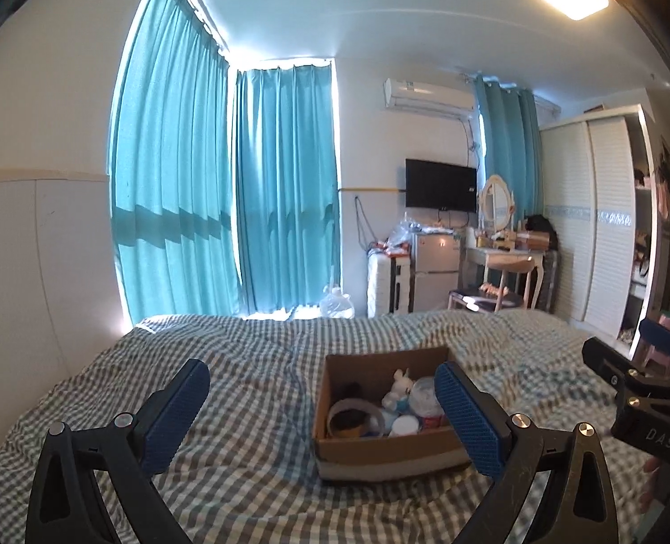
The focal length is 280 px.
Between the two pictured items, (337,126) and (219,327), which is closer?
(219,327)

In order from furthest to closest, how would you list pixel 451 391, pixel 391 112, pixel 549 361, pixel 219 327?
pixel 391 112, pixel 219 327, pixel 549 361, pixel 451 391

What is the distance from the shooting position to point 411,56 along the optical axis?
190.0 cm

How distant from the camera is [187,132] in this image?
128.7 cm

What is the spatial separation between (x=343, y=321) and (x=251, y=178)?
193.7 centimetres

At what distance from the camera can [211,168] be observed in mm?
1657

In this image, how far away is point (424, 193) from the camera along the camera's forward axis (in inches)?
88.29

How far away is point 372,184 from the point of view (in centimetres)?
228.8

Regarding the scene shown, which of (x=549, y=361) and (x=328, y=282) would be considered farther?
(x=328, y=282)

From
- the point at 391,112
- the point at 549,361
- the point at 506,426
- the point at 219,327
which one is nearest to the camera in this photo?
the point at 506,426

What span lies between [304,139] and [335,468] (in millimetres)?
2458

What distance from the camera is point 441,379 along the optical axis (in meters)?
0.10

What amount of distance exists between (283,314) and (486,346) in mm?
2064

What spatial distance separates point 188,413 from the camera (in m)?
0.08

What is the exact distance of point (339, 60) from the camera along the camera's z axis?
79.99 inches

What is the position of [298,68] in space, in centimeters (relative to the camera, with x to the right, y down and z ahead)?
(-31.9, -195.2, 208.0)

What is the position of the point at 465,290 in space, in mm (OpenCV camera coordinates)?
(933, 121, 1816)

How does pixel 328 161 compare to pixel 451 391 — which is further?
pixel 328 161

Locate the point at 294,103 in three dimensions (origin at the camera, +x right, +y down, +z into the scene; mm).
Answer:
(-351, -1542, 2160)

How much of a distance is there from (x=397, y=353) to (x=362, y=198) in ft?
6.67

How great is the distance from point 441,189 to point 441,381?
8.038 ft

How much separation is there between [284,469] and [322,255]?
224.0cm

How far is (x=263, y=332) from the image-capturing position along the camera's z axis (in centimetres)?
72.0
